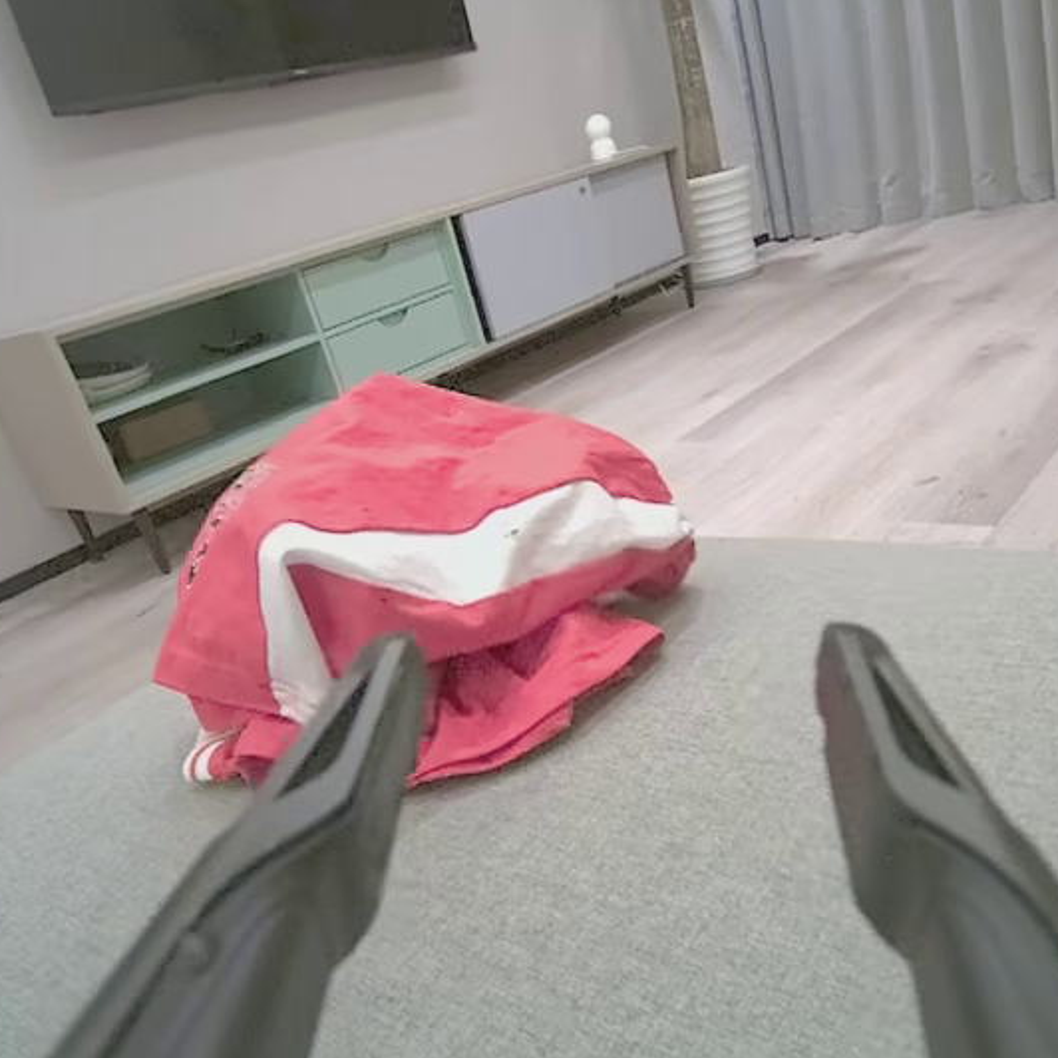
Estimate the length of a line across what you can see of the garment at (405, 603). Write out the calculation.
Actual span ≈ 18.3 cm
Endpoints: (190, 552), (635, 659)
Span in pixels = √((635 − 190)² + (659 − 552)²) = 458 px
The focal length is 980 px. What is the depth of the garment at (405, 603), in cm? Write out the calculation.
Depth = focal length × actual span ÷ span in pixels = 980 × 18.3 ÷ 458 = 39.2 cm
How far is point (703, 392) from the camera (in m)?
2.212
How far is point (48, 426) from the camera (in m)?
1.879
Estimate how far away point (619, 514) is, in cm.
40.9
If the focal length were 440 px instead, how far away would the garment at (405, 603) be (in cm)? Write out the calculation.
Depth = focal length × actual span ÷ span in pixels = 440 × 18.3 ÷ 458 = 17.6 cm
